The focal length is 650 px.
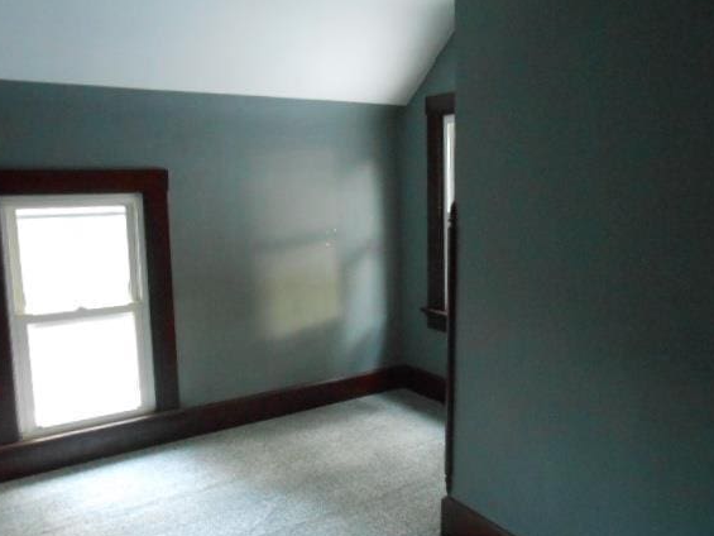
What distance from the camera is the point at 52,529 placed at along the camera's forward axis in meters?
2.66

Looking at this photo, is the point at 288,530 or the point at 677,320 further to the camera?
the point at 288,530

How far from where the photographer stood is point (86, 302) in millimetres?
3321

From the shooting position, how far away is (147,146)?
11.0 ft

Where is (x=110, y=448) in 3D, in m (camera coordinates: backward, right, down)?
(-3.35, -1.28, 0.94)

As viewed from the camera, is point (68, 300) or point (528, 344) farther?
point (68, 300)

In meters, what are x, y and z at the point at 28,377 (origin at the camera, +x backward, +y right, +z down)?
(-3.19, -1.62, 0.54)

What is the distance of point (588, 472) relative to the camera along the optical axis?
204 cm

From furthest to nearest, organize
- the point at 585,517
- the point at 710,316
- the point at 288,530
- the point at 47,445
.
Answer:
the point at 47,445, the point at 288,530, the point at 585,517, the point at 710,316

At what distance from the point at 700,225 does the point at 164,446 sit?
9.28 ft

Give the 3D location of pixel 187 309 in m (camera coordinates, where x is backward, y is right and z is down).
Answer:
(-3.57, -0.93, 0.23)

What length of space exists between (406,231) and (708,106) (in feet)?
8.95

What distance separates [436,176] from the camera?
4027mm

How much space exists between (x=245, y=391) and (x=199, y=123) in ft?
5.08

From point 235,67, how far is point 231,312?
1343 millimetres

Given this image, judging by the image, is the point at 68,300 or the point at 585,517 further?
the point at 68,300

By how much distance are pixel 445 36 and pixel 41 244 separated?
8.12 feet

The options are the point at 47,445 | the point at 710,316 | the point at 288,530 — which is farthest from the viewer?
the point at 47,445

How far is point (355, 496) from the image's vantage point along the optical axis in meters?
2.93

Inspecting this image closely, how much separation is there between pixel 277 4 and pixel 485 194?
4.92 ft

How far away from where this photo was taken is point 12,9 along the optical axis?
8.58 feet

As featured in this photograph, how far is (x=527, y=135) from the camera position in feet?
7.09

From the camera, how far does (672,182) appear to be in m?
1.75
